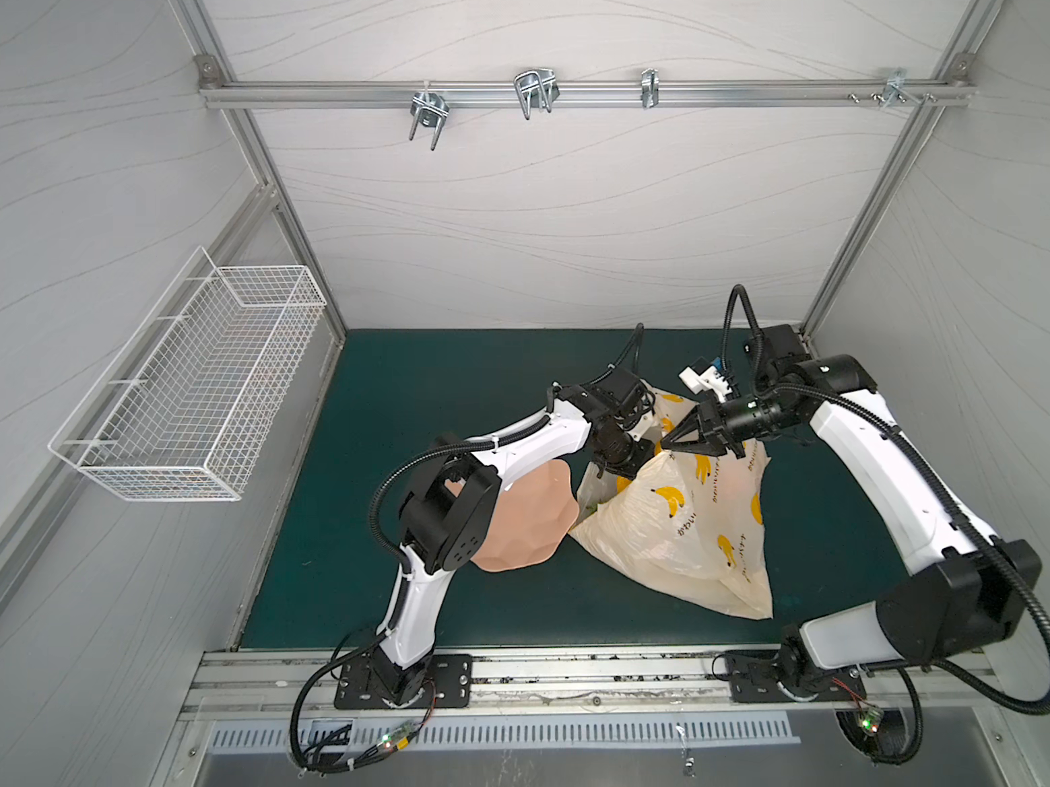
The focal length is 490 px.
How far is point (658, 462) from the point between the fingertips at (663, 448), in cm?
2.4
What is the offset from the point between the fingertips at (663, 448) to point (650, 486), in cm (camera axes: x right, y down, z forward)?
-1.8, 5.6, -0.2
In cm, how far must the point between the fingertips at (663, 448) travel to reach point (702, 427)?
9.1
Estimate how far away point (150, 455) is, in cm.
64.3
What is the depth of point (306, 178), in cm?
96.6
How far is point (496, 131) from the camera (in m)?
0.890
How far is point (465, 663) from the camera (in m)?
0.762
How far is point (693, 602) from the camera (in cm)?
80.1
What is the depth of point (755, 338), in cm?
65.5
